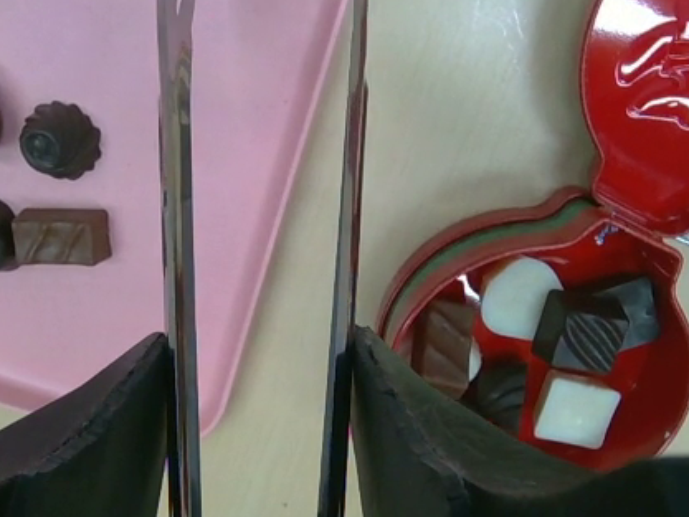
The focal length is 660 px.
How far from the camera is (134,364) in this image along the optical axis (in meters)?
0.118

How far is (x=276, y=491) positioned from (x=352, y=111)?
176mm

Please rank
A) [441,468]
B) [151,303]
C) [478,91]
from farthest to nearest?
[151,303] → [478,91] → [441,468]

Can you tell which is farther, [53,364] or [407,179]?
[53,364]

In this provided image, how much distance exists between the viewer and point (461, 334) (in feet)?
0.810

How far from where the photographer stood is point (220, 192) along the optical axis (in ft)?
0.819

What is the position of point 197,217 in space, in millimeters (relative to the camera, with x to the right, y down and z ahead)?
(-58, -16, 254)

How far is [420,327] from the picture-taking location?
250 millimetres

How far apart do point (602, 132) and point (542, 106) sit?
28 mm

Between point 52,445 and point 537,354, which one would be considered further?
point 537,354

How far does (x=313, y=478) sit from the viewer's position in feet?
0.977

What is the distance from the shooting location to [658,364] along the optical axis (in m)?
0.254

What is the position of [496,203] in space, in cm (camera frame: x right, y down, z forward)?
(5.7, -2.1, 25.4)

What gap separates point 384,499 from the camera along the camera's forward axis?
0.102 meters

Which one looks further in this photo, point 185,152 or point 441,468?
point 185,152

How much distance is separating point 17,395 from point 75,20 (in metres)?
0.162

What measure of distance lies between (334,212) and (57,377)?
14.4 centimetres

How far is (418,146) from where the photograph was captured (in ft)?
0.809

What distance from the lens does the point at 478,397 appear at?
0.866 ft

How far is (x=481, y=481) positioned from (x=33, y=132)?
21.3 cm

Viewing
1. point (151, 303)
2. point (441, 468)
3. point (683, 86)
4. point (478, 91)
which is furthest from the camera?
point (151, 303)

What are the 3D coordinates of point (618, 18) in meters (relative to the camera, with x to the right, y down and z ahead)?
(0.083, -0.073, 0.206)

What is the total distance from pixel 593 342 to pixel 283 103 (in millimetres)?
140
